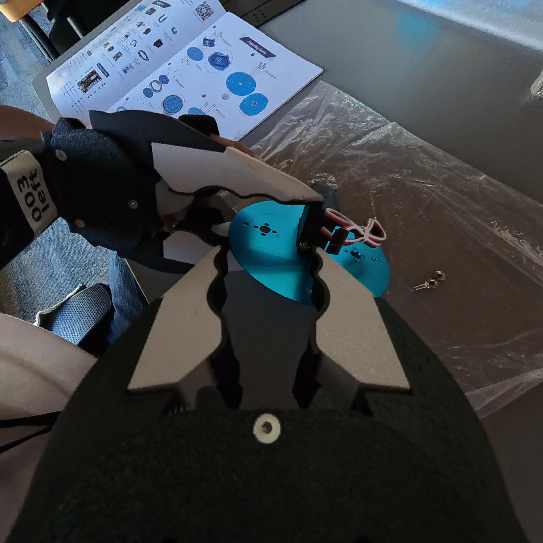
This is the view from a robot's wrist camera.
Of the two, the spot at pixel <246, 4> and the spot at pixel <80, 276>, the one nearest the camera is the spot at pixel <246, 4>.
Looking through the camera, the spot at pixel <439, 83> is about 0.227 m away.
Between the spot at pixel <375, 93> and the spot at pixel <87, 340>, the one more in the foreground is the spot at pixel <375, 93>.
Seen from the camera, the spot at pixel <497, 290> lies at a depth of 0.165 m.
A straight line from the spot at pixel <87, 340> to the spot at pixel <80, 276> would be 1.141 m long.
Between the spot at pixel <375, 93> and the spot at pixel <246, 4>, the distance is 0.271 m.
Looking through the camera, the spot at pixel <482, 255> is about 0.174 m away.
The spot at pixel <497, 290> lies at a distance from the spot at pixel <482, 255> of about 0.027 m.
